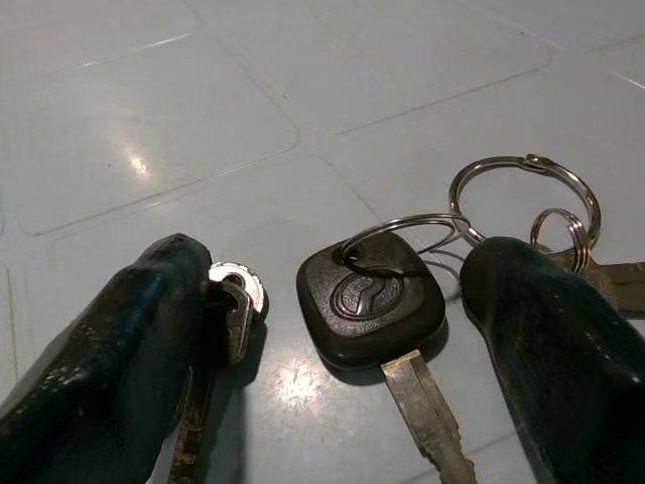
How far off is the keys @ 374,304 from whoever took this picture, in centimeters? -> 9.4
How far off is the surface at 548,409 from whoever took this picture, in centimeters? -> 7.0
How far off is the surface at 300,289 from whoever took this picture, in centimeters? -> 10.1
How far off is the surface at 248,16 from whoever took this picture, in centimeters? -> 20.3
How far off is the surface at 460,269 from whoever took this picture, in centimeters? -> 11.0
